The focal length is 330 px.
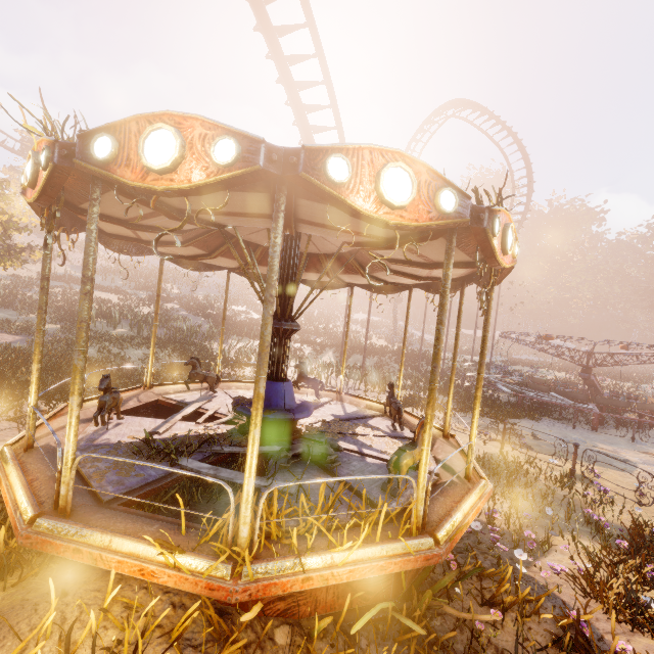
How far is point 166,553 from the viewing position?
9.01ft

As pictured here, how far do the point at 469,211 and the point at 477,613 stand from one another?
15.4ft

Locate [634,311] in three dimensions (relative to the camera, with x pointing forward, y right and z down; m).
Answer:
(79.31, 74.48, -3.84)

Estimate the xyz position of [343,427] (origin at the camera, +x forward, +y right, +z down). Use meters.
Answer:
(7.25, 0.37, 2.23)

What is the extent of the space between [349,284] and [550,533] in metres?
7.20

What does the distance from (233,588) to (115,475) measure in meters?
2.52

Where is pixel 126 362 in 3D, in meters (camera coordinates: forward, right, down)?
(14.41, -8.85, 1.55)

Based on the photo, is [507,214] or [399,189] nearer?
[399,189]

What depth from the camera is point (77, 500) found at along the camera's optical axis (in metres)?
3.53

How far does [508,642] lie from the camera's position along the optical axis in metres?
3.58

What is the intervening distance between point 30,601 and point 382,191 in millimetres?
4730

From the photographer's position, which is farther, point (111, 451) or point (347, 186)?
point (111, 451)

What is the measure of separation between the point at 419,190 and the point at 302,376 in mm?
7105

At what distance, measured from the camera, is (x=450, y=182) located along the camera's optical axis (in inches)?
124

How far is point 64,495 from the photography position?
3.27 meters

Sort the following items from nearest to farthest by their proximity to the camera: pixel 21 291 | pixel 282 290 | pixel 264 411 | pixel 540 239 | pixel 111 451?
pixel 111 451
pixel 264 411
pixel 282 290
pixel 21 291
pixel 540 239

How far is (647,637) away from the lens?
13.1 feet

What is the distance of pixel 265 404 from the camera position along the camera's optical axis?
626 centimetres

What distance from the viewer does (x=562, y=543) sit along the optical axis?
638 cm

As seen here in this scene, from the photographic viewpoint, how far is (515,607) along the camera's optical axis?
4094 mm

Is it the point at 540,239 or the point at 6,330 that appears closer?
the point at 6,330

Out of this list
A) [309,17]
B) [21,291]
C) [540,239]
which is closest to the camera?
[309,17]

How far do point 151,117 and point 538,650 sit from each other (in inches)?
255
